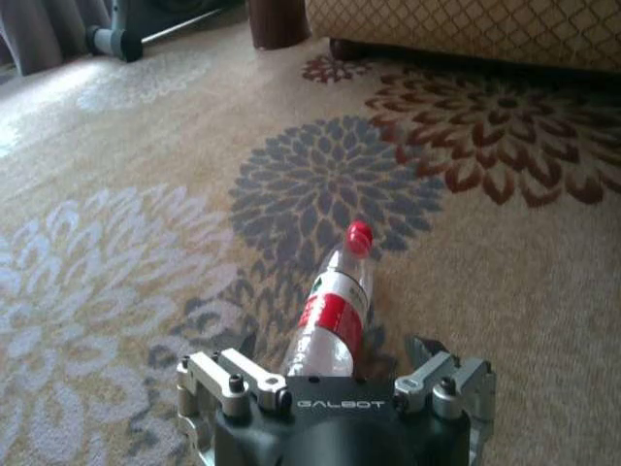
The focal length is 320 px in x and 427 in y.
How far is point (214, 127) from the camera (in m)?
0.721
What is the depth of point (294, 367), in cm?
26.3
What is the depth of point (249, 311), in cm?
38.0
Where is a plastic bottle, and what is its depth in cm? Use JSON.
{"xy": [324, 347], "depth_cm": 27.0}
